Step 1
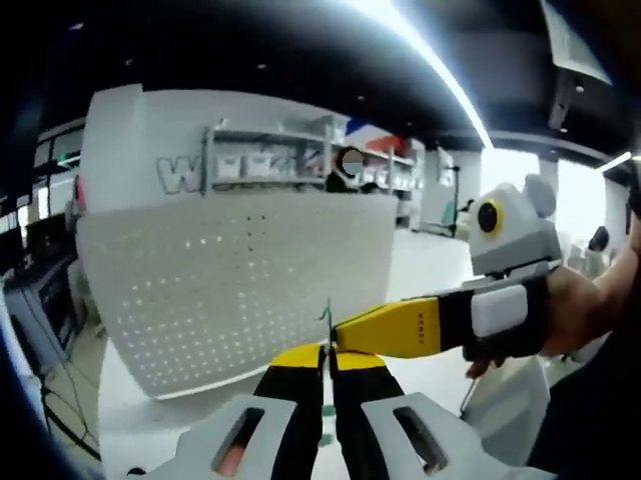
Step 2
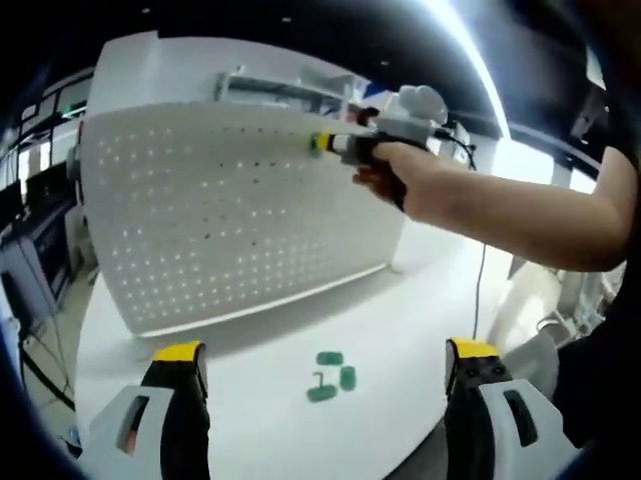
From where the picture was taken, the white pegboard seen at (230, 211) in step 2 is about 29.1 centimetres away.
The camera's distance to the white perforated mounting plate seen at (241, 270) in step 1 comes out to 33.7 centimetres.
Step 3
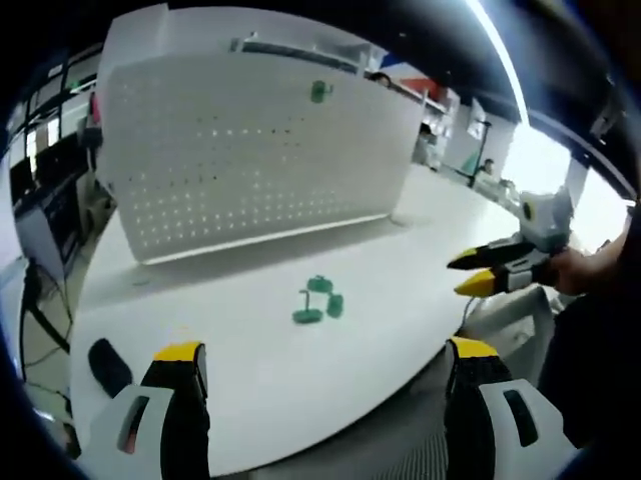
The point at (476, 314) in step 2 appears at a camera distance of 45.5 centimetres.
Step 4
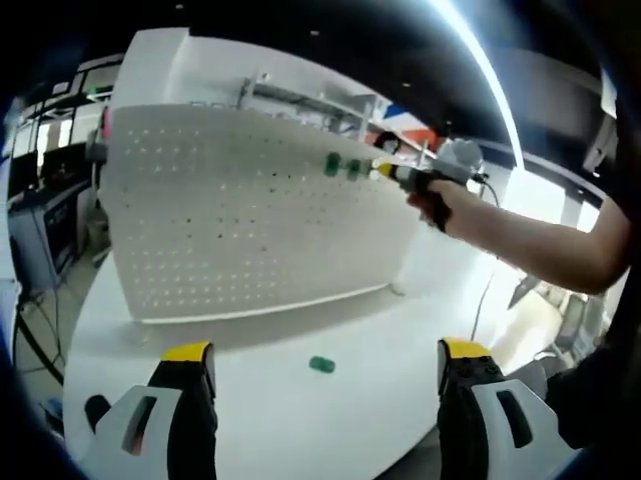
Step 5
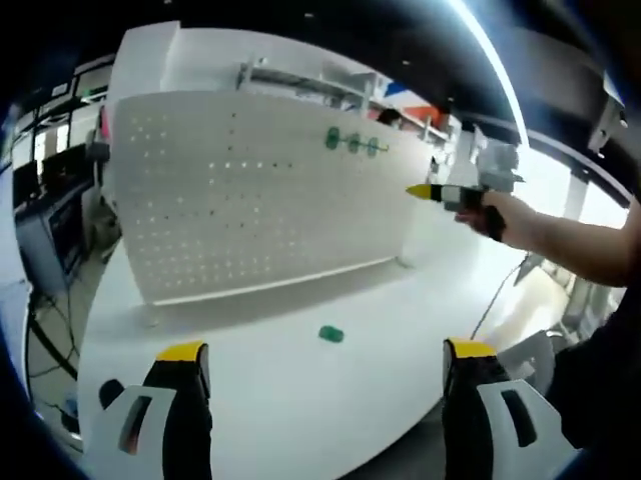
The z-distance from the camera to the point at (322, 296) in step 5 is 45.3 centimetres.
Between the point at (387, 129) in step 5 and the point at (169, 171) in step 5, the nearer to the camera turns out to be the point at (169, 171) in step 5.
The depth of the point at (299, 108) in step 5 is 29.3 centimetres.
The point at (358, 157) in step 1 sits 295.7 centimetres from the camera.
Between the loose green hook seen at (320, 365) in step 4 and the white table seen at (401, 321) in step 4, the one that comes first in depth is the loose green hook.
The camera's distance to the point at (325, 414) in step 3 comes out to 19.4 centimetres.
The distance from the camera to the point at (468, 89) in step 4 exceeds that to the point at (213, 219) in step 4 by 163.3 centimetres.
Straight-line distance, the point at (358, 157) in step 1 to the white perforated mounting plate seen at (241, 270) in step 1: 301.4 centimetres.
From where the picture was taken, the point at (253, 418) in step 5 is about 20.0 centimetres away.
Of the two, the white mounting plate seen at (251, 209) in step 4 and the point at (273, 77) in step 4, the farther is the point at (273, 77) in step 4.
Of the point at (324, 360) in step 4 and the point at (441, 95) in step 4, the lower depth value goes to the point at (324, 360) in step 4.
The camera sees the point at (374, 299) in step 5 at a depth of 46.9 centimetres.
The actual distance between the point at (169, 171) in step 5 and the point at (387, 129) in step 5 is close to 42.6 centimetres.
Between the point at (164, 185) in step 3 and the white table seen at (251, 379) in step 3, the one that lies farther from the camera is the point at (164, 185) in step 3.
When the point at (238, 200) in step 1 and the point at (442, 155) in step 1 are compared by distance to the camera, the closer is the point at (238, 200) in step 1.
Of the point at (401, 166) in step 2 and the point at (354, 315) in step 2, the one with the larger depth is the point at (354, 315) in step 2.
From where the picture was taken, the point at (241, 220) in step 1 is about 31.9 centimetres away.
